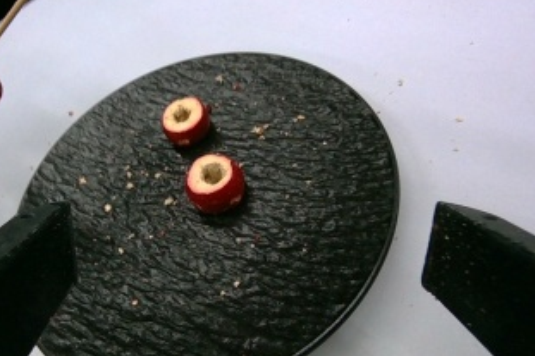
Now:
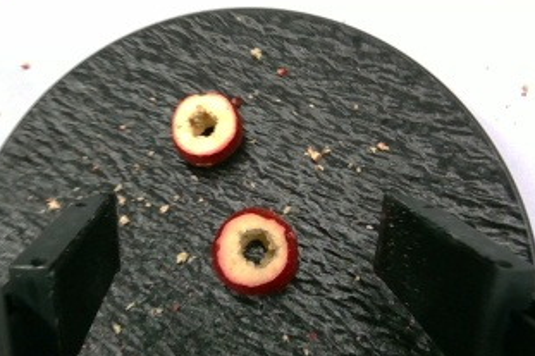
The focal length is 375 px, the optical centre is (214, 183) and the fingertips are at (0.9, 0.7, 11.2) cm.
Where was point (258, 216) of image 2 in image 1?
[213, 155]
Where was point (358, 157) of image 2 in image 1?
[286, 127]
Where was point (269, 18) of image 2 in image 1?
[226, 57]
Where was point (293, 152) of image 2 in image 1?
[244, 132]
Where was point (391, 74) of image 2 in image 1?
[303, 77]
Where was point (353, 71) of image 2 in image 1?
[280, 79]
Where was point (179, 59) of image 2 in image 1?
[170, 89]
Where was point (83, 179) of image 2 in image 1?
[103, 165]
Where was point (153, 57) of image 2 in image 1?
[154, 89]
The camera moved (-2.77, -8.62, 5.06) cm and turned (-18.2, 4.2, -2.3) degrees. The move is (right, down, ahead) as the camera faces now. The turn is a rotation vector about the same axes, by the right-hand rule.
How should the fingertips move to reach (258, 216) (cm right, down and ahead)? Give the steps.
In image 1: (213, 155)
Lens distortion: small
Without the rotation = (213, 155) rotated by (18.2, -4.2, 2.3) degrees = (188, 27)
Shift in y = 27 - 216 = -189 px
Pixels from centre = 27 - 183 = -156 px
Depth = (focal length * move down - pixels from centre * move ahead) / shift = (375 * (-8.62) - (-156) * 5.06) / (-189) = (-3232.5 - (-789.36)) / (-189) = -2443.14 / (-189) = 12.9 cm
Right of the camera = (x - centre x) * depth / focal length = (258 - 214) * 12.9 / 375 = 1.5 cm
Down from the camera = (y - centre y) * depth / focal length = (216 - 183) * 12.9 / 375 = 1.1 cm
Offset = (right, down, depth) - fingertips = (1.5, 1.1, 12.9) - (0.9, 0.7, 11.2) = (0.6, 0.4, 1.7) cm
Is that point where the fingertips would close? maybe
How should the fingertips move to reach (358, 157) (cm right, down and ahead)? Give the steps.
In image 1: (286, 127)
Lens distortion: small
Without the rotation = (286, 127) rotated by (18.2, -4.2, 2.3) degrees = (269, -1)
Shift in y = -1 - 157 = -158 px
Pixels from centre = -1 - 183 = -184 px
Depth = (focal length * move down - pixels from centre * move ahead) / shift = (375 * (-8.62) - (-184) * 5.06) / (-158) = (-3232.5 - (-931.04)) / (-158) = -2301.46 / (-158) = 14.6 cm
Right of the camera = (x - centre x) * depth / focal length = (358 - 214) * 14.6 / 375 = 5.6 cm
Down from the camera = (y - centre y) * depth / focal length = (157 - 183) * 14.6 / 375 = -1.0 cm
Offset = (right, down, depth) - fingertips = (5.6, -1.0, 14.6) - (0.9, 0.7, 11.2) = (4.7, -1.7, 3.4) cm
Is that point where the fingertips would close? no
